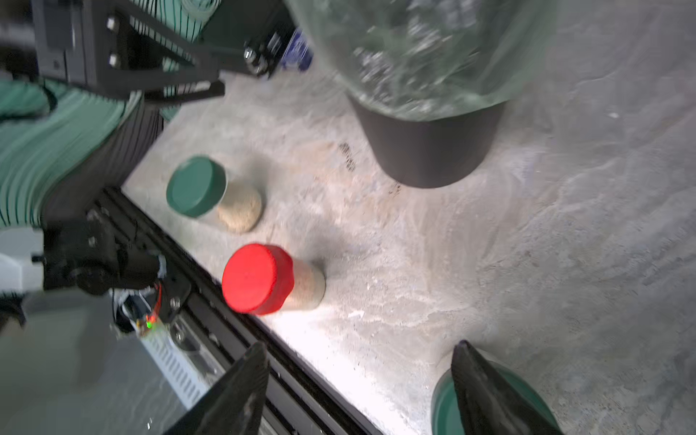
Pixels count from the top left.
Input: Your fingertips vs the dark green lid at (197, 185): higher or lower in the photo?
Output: lower
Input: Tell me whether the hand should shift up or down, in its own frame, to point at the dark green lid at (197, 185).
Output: down
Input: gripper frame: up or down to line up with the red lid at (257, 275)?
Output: down
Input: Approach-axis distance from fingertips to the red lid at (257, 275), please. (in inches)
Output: 5.3
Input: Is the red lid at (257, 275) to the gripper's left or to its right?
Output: left
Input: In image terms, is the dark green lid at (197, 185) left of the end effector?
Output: yes
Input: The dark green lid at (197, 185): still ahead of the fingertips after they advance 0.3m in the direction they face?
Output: no
